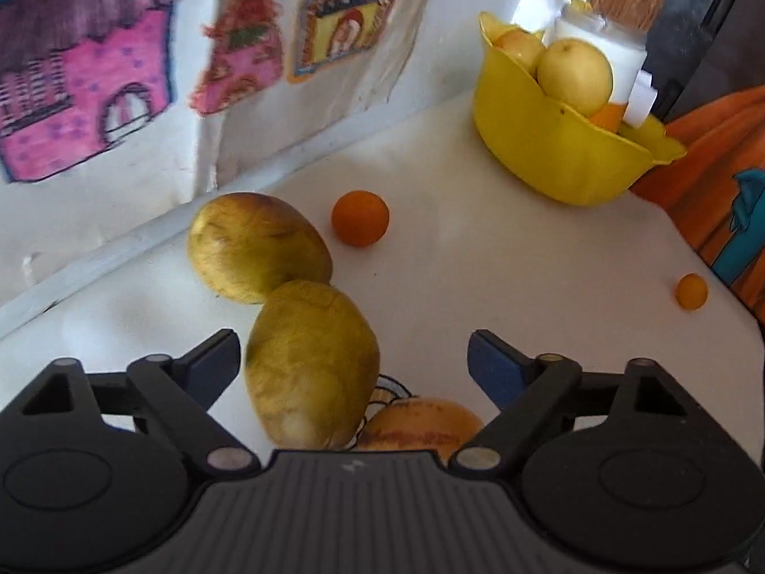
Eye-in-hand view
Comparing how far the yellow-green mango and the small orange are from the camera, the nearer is the yellow-green mango.
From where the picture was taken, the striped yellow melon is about fourteen centimetres away.
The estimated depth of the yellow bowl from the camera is twenty-nine centimetres.
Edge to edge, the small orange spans three centimetres.
